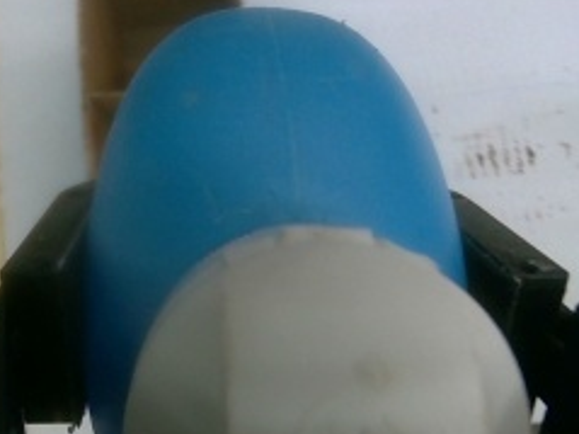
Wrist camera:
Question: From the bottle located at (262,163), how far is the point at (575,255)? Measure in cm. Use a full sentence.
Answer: distance from the bottle located at (262,163) to the point at (575,255) is roughly 51.3 centimetres

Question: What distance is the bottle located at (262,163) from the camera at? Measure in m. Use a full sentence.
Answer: The distance from the camera to the bottle located at (262,163) is 0.074 metres.

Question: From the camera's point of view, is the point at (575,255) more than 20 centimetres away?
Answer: Yes.

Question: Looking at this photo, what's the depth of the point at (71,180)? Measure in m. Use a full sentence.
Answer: Along the camera's viewing axis, the point at (71,180) is 0.461 metres out.

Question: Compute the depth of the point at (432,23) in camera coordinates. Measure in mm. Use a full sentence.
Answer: From the lens, the point at (432,23) is about 498 millimetres away.

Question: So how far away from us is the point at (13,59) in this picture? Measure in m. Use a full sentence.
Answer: The point at (13,59) appears at a camera distance of 0.455 metres.

